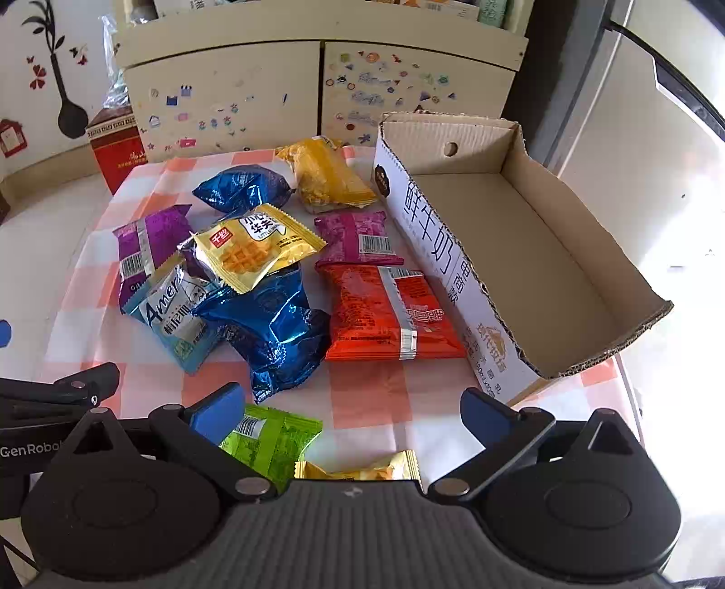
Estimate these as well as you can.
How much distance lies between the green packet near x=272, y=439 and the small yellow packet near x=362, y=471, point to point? 61 mm
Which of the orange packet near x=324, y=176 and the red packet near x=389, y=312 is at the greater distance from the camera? the orange packet
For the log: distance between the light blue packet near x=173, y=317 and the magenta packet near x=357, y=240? 163 mm
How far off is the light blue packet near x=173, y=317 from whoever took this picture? 237 mm
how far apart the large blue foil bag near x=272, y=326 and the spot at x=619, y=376 324 mm
